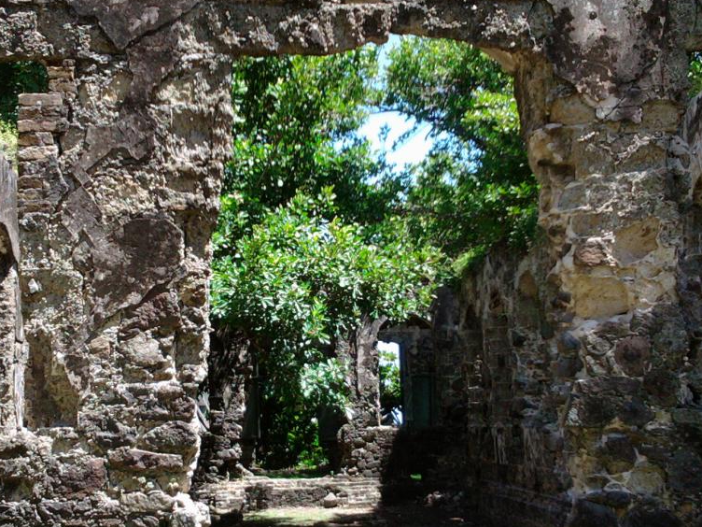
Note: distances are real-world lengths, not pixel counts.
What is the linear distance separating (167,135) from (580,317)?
8.50 ft

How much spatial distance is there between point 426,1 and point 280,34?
2.85ft

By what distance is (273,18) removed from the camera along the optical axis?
5946mm

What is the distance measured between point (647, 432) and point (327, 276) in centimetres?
546

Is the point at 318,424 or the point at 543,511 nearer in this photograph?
the point at 543,511

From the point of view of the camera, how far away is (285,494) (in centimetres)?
1583

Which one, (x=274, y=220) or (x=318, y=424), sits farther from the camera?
(x=318, y=424)

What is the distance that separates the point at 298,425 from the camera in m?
20.8

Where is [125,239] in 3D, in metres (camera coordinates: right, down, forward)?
(-1.26, -0.13, 5.69)

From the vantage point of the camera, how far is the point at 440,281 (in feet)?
48.2

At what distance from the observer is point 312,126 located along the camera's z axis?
1367cm

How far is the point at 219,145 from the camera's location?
231 inches

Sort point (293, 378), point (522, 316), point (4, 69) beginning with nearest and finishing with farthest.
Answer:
point (293, 378), point (522, 316), point (4, 69)

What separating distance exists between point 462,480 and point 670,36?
10649 mm

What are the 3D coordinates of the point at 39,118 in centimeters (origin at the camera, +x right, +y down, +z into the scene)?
(-174, -81, 570)

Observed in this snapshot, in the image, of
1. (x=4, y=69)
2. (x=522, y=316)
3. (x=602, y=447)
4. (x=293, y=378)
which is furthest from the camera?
(x=4, y=69)

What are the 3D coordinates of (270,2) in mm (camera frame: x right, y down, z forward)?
(-466, -1497, 5954)

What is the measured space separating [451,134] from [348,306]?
141 inches

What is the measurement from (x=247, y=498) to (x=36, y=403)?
10013 millimetres

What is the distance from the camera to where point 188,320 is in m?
5.69

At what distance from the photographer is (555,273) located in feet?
20.2

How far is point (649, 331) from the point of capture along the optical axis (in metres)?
5.89

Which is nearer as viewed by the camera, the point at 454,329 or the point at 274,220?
the point at 274,220
